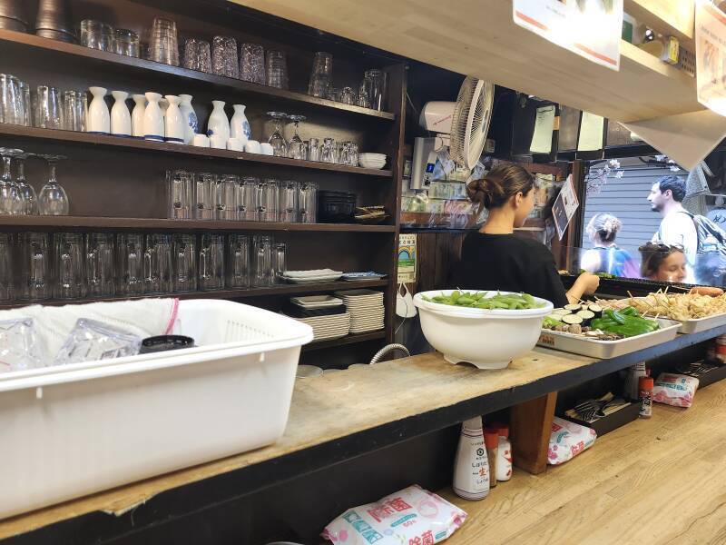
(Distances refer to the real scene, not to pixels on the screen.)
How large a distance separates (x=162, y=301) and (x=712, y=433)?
1954 millimetres

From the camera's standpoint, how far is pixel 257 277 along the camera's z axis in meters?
2.70

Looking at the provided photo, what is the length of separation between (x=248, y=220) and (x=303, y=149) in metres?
0.54

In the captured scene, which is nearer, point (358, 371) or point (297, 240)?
point (358, 371)

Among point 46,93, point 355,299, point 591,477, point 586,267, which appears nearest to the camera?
point 591,477

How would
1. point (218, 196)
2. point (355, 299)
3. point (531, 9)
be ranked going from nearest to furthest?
point (531, 9), point (218, 196), point (355, 299)

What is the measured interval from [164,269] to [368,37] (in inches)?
64.3

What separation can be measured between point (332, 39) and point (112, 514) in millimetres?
2761

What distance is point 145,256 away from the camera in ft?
7.66

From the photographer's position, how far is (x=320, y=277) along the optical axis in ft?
9.39

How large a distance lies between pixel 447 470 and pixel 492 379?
324mm

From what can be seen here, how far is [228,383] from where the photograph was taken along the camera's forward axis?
68 cm

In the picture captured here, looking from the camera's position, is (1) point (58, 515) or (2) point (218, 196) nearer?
(1) point (58, 515)

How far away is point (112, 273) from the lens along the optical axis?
2252 millimetres

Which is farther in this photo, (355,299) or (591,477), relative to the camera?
(355,299)

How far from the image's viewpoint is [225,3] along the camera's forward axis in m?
2.40

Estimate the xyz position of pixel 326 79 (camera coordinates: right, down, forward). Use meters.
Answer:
(-0.21, -1.09, 2.83)

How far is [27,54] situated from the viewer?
2.13m

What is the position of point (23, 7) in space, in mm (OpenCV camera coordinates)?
(-1406, -1095, 2061)

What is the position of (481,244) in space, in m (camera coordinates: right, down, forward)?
(0.64, -0.15, 2.70)

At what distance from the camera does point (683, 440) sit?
5.73 ft

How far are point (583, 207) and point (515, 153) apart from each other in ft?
5.02

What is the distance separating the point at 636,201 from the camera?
4652 millimetres
